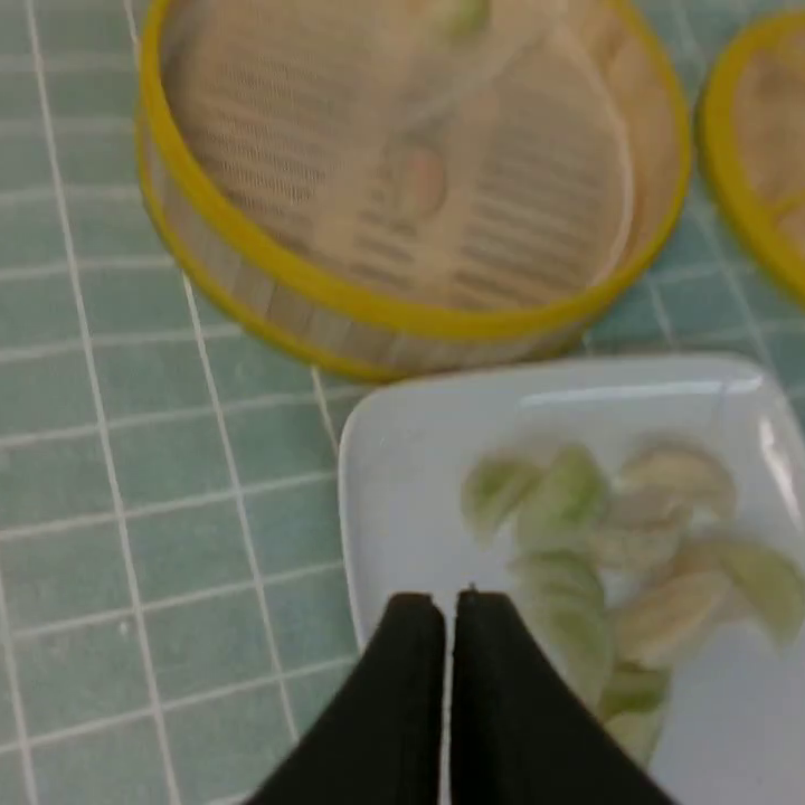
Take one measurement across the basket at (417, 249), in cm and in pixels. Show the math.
Real size ~ 25.0 cm
Edge pixels: (143, 190), (684, 190)
Apparent size = 684 - 143 = 541 px
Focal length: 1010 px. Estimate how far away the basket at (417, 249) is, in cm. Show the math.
Depth = focal length * real size / apparent size = 1010 * 25.0 / 541 = 46.7 cm
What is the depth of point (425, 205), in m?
0.483
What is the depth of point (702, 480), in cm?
46.4
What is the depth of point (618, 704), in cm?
41.0
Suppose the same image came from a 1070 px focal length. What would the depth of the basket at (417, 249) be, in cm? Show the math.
Depth = focal length * real size / apparent size = 1070 * 25.0 / 541 = 49.4 cm
